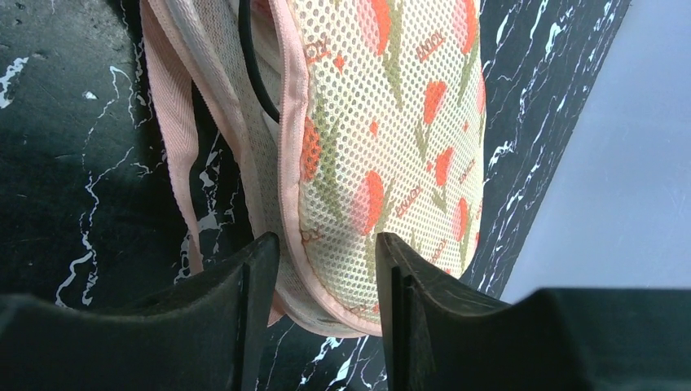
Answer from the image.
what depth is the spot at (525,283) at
Close to 57.5 cm.
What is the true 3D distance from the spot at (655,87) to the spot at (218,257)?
Estimated: 71.7 cm.
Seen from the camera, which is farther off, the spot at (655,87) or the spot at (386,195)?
The spot at (655,87) is the farther one.
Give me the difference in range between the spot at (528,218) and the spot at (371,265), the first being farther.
That's about 36.2 cm.
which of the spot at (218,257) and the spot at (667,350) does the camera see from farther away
the spot at (218,257)
